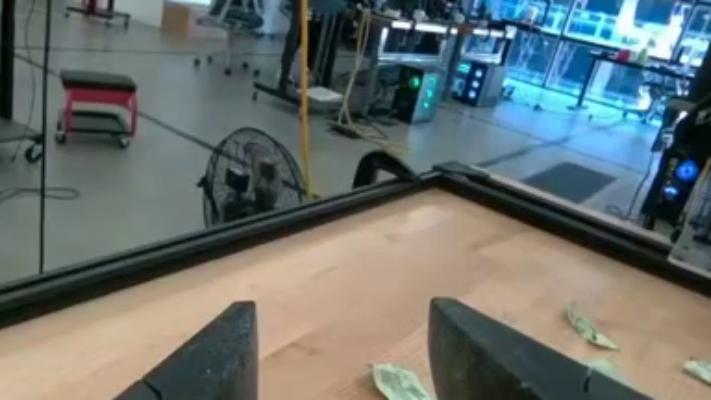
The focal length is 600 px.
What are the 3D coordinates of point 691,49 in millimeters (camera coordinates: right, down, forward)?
(2683, -1213, 5180)

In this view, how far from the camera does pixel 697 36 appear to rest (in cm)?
515.9

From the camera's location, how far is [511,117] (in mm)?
6073

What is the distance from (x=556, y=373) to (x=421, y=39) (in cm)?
569.0

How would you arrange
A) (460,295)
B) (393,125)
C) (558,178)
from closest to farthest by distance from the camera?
(460,295)
(558,178)
(393,125)

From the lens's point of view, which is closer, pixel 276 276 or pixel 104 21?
pixel 276 276

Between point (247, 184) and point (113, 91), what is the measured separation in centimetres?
167.0

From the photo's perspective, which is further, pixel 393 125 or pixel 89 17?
pixel 89 17

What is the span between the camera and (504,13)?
569.7cm

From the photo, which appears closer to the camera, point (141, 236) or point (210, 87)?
point (141, 236)

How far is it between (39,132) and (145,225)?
3.253 feet

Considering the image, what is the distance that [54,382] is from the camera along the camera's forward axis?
30.7cm

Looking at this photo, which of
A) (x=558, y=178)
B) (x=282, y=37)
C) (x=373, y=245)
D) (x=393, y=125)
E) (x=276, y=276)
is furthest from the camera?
(x=282, y=37)

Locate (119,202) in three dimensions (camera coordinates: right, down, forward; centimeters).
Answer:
(-105.0, 1.2, 256.1)

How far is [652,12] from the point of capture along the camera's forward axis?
206.91 inches

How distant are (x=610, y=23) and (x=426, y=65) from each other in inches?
61.65

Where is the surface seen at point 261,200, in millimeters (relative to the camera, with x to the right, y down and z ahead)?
(-304, 3, 1911)

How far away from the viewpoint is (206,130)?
3763mm

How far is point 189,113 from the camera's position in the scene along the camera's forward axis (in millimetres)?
4041

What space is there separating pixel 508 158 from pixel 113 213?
3278 millimetres

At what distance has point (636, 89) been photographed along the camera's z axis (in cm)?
554.8

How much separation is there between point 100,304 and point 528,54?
5.808 metres

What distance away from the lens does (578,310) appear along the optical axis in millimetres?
563
